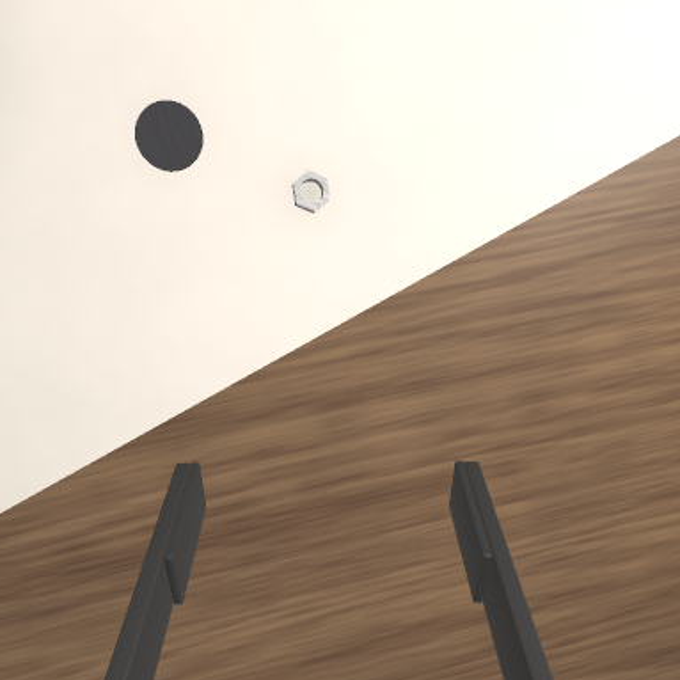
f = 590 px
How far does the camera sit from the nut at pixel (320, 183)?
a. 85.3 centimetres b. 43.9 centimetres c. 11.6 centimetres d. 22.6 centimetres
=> d
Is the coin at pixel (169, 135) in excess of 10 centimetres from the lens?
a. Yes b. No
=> a
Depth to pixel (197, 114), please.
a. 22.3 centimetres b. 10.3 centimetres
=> a
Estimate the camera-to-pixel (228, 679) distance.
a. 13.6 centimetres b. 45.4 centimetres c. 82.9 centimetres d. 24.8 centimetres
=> d
